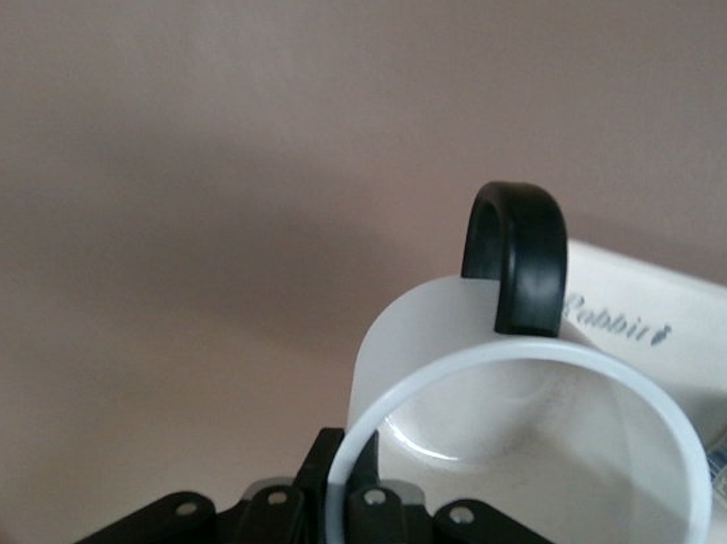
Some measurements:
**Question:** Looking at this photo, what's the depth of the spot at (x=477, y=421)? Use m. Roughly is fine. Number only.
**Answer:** 0.20

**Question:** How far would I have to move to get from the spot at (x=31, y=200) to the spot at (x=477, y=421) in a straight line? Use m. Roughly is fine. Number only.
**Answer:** 0.42

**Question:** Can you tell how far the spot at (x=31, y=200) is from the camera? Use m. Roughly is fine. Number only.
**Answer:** 0.44

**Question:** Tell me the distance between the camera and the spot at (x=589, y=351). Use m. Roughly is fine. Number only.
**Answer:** 0.11

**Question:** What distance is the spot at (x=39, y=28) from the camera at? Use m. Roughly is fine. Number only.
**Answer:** 0.41

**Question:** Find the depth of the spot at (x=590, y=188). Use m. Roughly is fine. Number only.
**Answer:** 0.35

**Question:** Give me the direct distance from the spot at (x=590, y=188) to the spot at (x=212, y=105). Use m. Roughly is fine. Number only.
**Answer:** 0.28

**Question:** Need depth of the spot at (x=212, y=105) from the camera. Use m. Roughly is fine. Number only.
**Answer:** 0.39

